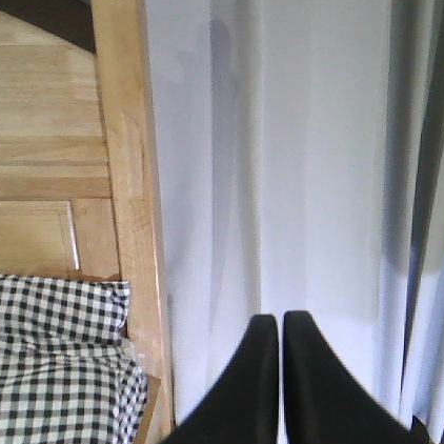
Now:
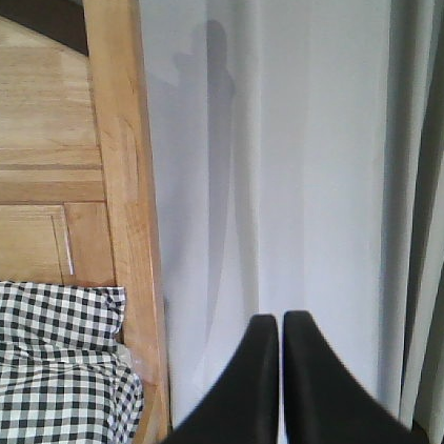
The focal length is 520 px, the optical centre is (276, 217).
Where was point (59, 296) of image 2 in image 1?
[65, 290]
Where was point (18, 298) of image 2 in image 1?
[25, 292]
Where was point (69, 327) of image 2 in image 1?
[75, 321]
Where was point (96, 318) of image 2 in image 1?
[101, 312]
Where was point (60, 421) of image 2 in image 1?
[66, 411]
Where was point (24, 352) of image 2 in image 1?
[31, 345]
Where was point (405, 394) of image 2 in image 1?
[405, 389]
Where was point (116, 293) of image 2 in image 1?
[121, 287]
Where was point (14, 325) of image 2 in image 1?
[21, 318]
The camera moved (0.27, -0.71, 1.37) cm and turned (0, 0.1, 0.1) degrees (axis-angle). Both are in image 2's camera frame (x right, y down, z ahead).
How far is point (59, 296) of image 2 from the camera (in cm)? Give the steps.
In image 1: (65, 290)
Lens distortion: small
Corrected for the turn = (65, 290) rotated by (0, -0.1, -0.1) degrees = (64, 290)
Shift in y = 290 - 296 = -6 px, too small to triangulate
Depth ~ 81.9 cm
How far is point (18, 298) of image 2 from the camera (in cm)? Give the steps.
In image 1: (25, 292)
Lens distortion: small
Corrected for the turn = (25, 292) rotated by (0, -0.1, -0.1) degrees = (24, 293)
Shift in x = 24 - 18 = 6 px, too small to triangulate
Depth ~ 80.4 cm
